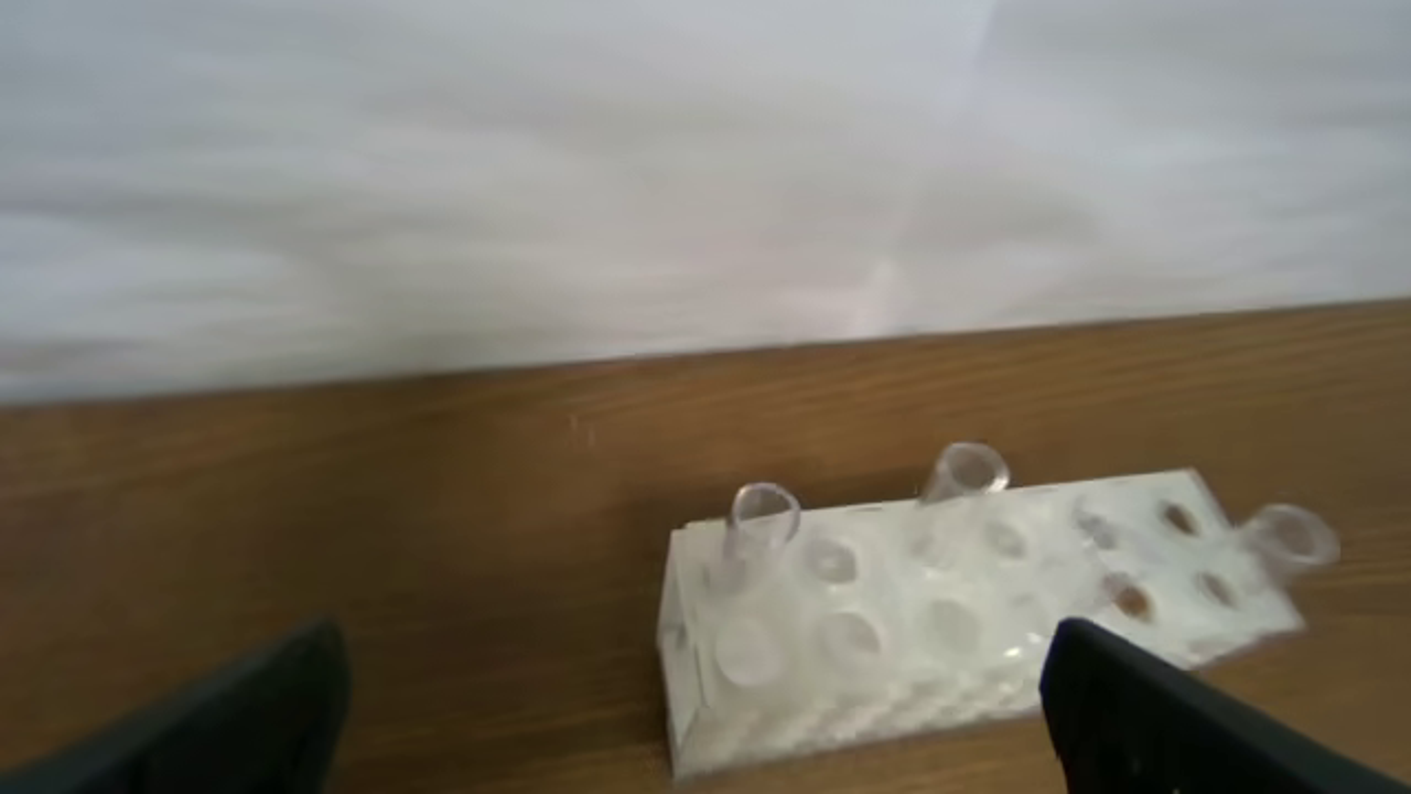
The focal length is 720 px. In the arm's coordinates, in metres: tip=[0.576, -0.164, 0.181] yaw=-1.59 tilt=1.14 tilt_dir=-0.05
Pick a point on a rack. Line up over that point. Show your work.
Rack: pixel (968, 623)
Spot straight below the gripper: below the image
Offset right in the image ~ 0.085 m
Offset up in the image ~ 0.047 m
Image right, in the arm's axes = (cos(yaw), sin(yaw)) = (cos(-1.59), sin(-1.59)) = (-0.019, -1.000)
Image up, in the arm's axes = (-sin(yaw), cos(yaw)) = (1.000, -0.019)
Move = offset right * image right + offset up * image up = 0.085 * (-0.019, -1.000) + 0.047 * (1.000, -0.019) = (0.045, -0.086) m
Goal = tip + move = (0.576, -0.164) + (0.045, -0.086) = (0.621, -0.250) m
Distance to move = sqrt(0.045**2 + (-0.086)**2) = 0.097 m
Already lined up (within 0.02 m)? 0.097 >= 0.02, so no
